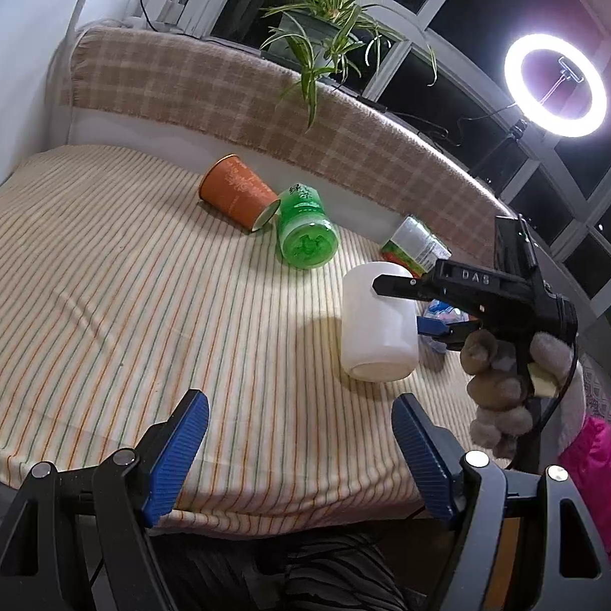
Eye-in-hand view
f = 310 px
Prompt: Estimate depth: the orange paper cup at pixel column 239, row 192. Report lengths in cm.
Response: 33.1 centimeters

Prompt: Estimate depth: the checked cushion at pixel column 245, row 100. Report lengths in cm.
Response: 34.8 centimeters

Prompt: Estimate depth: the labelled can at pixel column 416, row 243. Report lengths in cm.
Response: 44.8 centimeters

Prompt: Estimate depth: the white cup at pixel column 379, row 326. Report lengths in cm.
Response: 25.3 centimeters

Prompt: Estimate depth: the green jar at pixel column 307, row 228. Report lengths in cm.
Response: 32.3 centimeters

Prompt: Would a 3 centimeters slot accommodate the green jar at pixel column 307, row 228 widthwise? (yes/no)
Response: no

